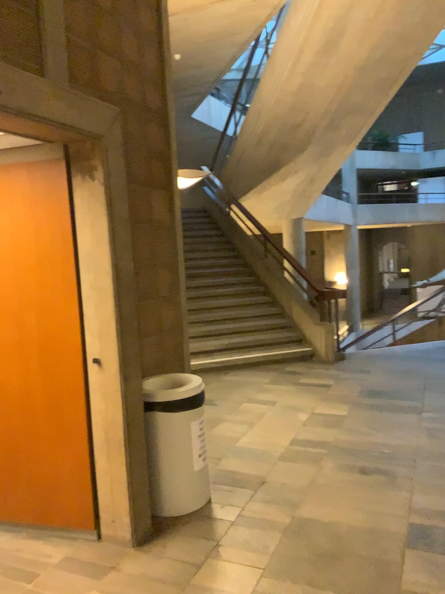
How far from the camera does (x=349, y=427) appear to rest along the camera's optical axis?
4012 millimetres

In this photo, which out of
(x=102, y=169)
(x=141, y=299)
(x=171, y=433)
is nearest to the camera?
(x=102, y=169)

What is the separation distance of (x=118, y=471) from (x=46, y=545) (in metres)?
0.57

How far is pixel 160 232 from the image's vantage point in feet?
11.7

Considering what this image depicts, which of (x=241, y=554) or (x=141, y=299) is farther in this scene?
(x=141, y=299)

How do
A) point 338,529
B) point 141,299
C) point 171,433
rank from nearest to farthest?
point 338,529, point 171,433, point 141,299

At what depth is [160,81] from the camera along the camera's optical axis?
3.51 metres

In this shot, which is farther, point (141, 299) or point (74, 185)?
point (141, 299)

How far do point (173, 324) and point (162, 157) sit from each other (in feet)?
3.97

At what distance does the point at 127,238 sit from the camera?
2578 mm

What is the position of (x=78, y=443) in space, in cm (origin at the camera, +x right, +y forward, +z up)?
(-76, 264, -81)

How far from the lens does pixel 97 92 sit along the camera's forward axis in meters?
2.90

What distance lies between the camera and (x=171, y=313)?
3.63 meters

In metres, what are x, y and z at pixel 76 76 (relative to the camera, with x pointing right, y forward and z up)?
(-0.80, 2.72, 1.17)

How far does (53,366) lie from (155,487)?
916 mm

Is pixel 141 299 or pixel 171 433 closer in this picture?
pixel 171 433

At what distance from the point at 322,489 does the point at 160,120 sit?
2689 mm

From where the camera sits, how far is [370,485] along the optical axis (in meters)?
3.06

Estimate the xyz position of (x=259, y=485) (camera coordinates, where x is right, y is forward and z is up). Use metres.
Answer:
(0.24, 3.14, -1.23)

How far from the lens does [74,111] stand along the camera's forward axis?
225 centimetres

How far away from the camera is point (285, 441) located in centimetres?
381

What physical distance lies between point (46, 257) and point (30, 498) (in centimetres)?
135

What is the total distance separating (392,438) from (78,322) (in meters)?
2.52
